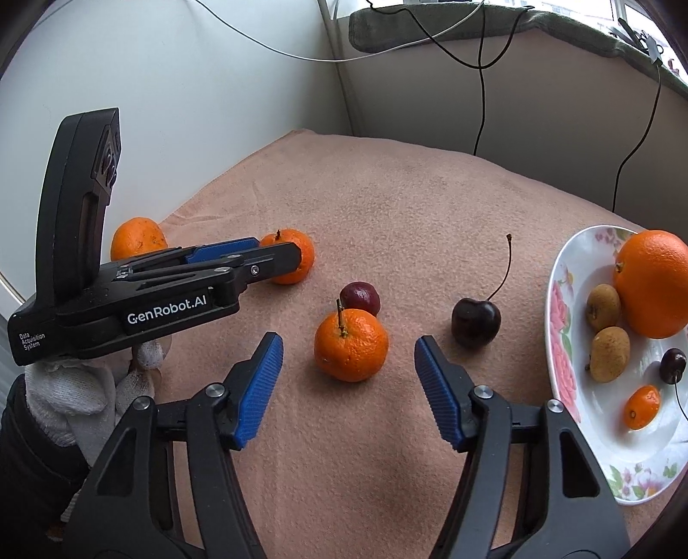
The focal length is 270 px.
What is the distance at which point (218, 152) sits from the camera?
31.2 centimetres

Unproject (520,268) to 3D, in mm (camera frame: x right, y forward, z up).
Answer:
(116, 149, 2)

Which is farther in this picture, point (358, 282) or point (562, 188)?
point (562, 188)

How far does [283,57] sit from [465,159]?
0.321m

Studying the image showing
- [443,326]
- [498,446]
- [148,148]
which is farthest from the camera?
[148,148]

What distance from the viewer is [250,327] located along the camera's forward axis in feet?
0.545

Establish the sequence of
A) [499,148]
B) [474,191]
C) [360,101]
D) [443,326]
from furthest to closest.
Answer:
1. [360,101]
2. [499,148]
3. [474,191]
4. [443,326]

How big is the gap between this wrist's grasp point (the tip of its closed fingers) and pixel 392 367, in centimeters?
2.8

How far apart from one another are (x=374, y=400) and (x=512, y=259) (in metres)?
0.127

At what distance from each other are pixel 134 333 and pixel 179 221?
0.261m

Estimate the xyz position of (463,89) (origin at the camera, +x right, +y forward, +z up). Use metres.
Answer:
(0.169, 0.287, 0.263)

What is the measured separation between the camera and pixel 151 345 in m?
0.108

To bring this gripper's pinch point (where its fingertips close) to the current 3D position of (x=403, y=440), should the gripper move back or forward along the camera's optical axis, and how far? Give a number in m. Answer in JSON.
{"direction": "back", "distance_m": 0.024}

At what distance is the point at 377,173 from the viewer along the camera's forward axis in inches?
9.96

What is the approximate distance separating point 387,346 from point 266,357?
0.203 feet

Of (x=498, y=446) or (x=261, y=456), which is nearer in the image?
(x=498, y=446)

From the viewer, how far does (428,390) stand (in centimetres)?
9.3

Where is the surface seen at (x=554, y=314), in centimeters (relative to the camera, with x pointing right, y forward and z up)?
(10.0, 9.7, -2.0)

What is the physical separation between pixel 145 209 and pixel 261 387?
308 millimetres

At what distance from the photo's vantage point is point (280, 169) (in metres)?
0.308

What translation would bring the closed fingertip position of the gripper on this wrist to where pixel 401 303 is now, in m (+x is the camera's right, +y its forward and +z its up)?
(0.032, 0.027, 0.017)

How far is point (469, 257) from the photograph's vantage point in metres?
0.165

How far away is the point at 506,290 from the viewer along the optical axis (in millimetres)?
143

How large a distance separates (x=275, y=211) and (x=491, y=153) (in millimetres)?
326

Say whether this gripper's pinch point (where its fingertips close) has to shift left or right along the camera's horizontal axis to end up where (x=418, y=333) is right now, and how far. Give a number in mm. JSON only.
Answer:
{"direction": "right", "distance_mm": 39}

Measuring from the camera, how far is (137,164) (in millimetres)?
226

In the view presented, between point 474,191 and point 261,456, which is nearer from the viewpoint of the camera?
point 261,456
